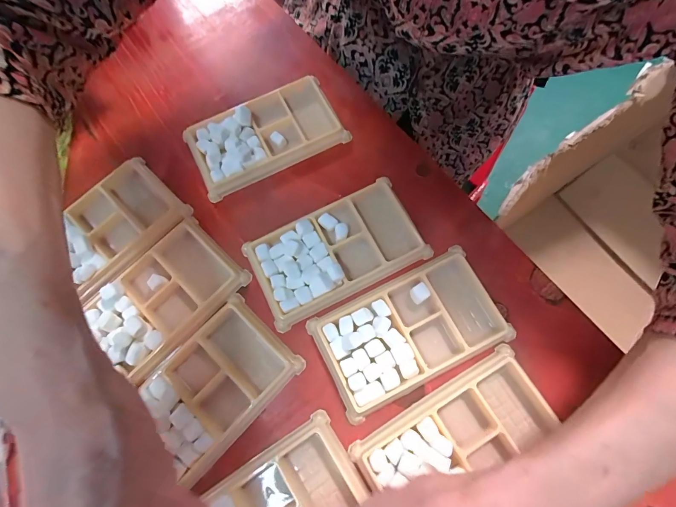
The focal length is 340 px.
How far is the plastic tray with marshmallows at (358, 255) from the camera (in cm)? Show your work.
Endpoints: (262, 290), (408, 214)
Real size: about 13.2 cm
Apparent size = sqrt((408 - 262)^2 + (290 - 214)^2) = 165 px
Depth = focal length * real size / apparent size = 340 * 13.2 / 165 = 27.2 cm
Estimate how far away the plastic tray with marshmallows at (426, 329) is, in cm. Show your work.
Endpoints: (330, 373), (484, 289)
Real size: about 13.2 cm
Apparent size = sqrt((484 - 330)^2 + (373 - 289)^2) = 175 px
Depth = focal length * real size / apparent size = 340 * 13.2 / 175 = 25.6 cm
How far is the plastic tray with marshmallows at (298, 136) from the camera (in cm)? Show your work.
Endpoints: (198, 166), (331, 105)
Real size: about 13.2 cm
Apparent size = sqrt((331 - 198)^2 + (166 - 105)^2) = 146 px
Depth = focal length * real size / apparent size = 340 * 13.2 / 146 = 30.7 cm
